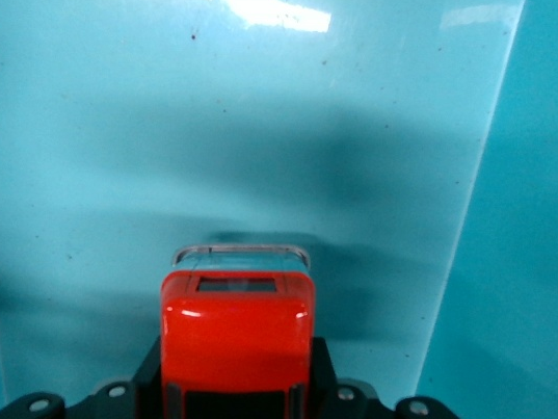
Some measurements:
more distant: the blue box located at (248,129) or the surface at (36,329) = the surface at (36,329)
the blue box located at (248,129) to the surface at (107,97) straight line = 2.3 inches
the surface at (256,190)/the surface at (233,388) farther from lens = the surface at (256,190)
